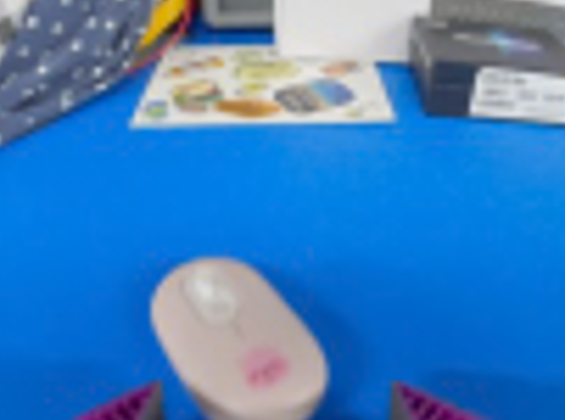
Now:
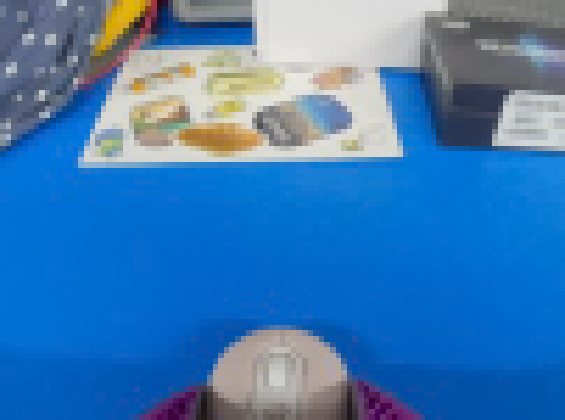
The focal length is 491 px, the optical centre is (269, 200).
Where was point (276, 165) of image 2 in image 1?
[293, 127]
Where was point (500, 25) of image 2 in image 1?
[474, 23]
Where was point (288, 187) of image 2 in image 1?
[303, 140]
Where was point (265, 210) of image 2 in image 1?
[286, 154]
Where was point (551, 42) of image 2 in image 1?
[516, 35]
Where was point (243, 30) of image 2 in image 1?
[262, 35]
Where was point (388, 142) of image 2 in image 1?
[383, 112]
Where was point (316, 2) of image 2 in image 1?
[324, 6]
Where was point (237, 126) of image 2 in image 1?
[261, 99]
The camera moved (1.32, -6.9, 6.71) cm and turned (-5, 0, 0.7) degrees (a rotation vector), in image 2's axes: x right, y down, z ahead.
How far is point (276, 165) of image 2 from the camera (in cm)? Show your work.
In image 1: (293, 127)
Lens distortion: small
With the camera's turn undone = (293, 127) rotated by (5, 0, -0.7) degrees = (292, 82)
Parallax in y = 82 - 165 = -83 px
Pixels from centre = 82 - 200 = -118 px
Depth = (focal length * move down - pixels from centre * move ahead) / parallax = (491 * (-6.9) - (-118) * 6.71) / (-83) = (-3387.9 - (-791.78)) / (-83) = -2596.12 / (-83) = 31.3 cm
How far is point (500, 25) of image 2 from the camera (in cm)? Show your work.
In image 1: (474, 23)
Lens distortion: too large to triangulate
Depth by eye: about 32.4 cm
